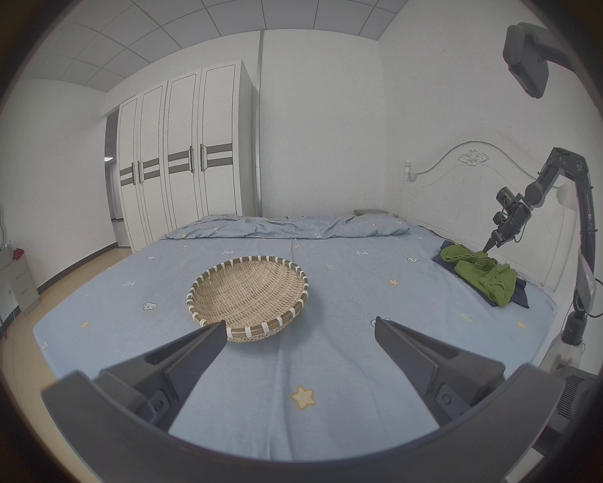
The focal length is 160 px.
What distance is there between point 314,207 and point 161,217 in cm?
170.2

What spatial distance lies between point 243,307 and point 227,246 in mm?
480

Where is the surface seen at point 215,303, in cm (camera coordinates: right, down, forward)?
(-21.6, 15.5, 36.5)

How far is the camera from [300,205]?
1.91 metres

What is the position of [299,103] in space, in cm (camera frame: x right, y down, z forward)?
(-2.0, -155.6, 150.2)

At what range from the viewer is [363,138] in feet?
5.45

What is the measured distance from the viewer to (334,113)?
155.2 centimetres

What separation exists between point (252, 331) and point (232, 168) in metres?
1.38

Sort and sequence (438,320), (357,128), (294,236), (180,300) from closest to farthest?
(438,320), (180,300), (294,236), (357,128)

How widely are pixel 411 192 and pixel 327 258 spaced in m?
1.21

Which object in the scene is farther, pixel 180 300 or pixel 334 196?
pixel 334 196

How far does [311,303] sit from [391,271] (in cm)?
33.6

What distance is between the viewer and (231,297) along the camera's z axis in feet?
1.33

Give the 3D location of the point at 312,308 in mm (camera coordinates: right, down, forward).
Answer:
(27, 161, 383)

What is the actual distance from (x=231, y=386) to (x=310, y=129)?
2.08m

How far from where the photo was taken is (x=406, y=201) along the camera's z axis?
136.5 cm

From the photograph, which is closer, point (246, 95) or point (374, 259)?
point (374, 259)

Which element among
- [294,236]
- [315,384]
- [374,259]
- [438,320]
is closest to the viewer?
[315,384]

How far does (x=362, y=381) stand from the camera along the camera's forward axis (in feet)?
0.67

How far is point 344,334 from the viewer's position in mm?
302

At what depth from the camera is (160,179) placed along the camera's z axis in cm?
121.2

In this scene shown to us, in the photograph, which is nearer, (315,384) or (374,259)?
(315,384)

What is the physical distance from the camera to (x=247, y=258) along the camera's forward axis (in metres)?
0.47
